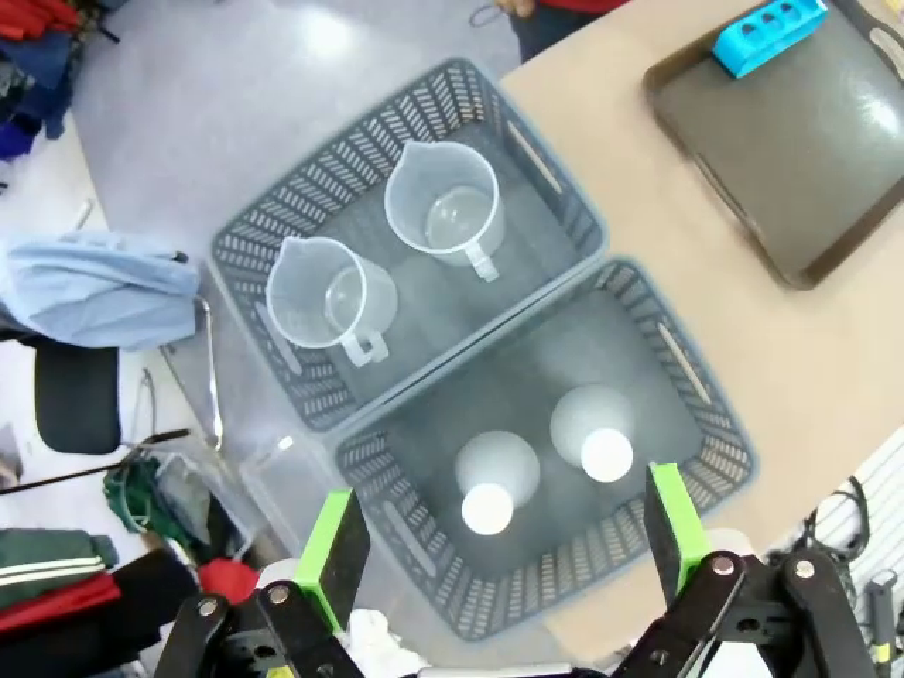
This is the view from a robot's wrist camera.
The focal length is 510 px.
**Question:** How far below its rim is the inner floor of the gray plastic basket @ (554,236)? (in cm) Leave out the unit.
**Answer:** 12

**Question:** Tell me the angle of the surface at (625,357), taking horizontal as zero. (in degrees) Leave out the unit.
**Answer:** 1

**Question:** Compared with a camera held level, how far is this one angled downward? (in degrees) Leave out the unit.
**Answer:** 80

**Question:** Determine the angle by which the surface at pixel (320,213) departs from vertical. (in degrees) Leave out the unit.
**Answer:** 3

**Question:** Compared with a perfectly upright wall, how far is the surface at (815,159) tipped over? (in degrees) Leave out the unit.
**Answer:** 89

